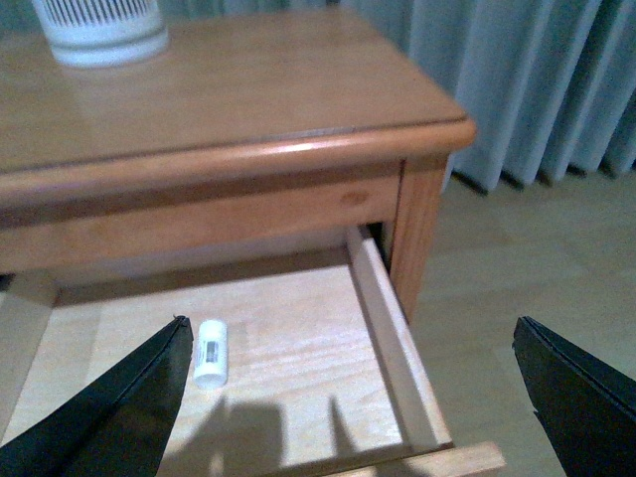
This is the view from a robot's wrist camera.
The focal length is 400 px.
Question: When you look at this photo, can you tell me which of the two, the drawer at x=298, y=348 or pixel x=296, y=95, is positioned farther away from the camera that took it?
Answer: The drawer at x=298, y=348

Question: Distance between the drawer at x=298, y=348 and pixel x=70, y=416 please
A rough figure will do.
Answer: 0.33 m

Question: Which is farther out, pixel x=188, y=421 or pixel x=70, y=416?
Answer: Pixel x=188, y=421

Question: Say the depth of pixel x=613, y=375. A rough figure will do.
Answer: 0.08 m

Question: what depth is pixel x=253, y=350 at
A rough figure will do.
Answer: 0.38 m

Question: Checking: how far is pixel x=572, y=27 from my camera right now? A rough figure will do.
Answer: 0.80 m

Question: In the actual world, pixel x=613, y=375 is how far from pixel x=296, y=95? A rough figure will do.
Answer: 0.30 m

